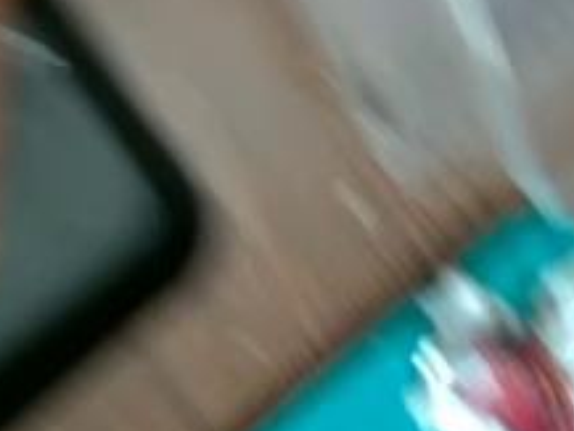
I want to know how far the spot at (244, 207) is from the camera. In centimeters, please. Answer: Around 35.3 centimeters.
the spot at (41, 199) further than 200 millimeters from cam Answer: Yes
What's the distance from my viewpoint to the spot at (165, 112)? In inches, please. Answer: The depth is 12.9 inches.
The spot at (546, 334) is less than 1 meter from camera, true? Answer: Yes
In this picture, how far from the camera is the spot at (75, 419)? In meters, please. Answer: Roughly 0.342 meters.
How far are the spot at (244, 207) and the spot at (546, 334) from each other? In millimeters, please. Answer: That's roughly 177 millimeters.
